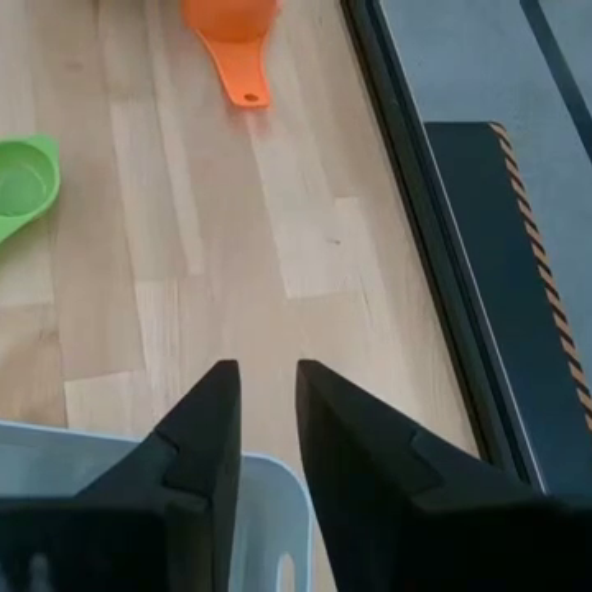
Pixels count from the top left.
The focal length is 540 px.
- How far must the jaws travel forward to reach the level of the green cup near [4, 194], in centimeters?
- 21.8 cm ahead.
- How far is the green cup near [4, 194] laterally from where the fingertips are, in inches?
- Looks like 5.4 in left.
